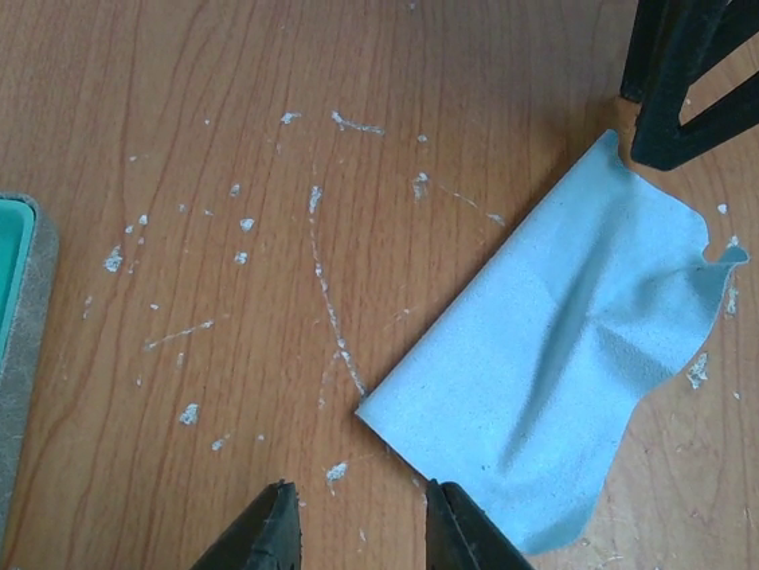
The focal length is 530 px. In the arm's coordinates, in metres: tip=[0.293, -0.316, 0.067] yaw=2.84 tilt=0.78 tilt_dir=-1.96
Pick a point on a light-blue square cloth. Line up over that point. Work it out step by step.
Light-blue square cloth: at (511, 403)
Where the gripper would land: (346, 515)
Offset right in the image ≈ 0.051 m
Offset up in the image ≈ 0.032 m
Image right, in the arm's axes = (cos(yaw), sin(yaw)) = (cos(2.84), sin(2.84)) = (-0.955, 0.297)
Image up, in the arm's axes = (-sin(yaw), cos(yaw)) = (-0.297, -0.955)
Move = offset right * image right + offset up * image up = 0.051 * (-0.955, 0.297) + 0.032 * (-0.297, -0.955) = (-0.058, -0.015) m
Target = tip + move = (0.293, -0.316) + (-0.058, -0.015) = (0.235, -0.331) m
Length of the move = sqrt((-0.058)^2 + (-0.015)^2) = 0.060 m
Already lined up (within 0.02 m)? 0.060 >= 0.02, so no
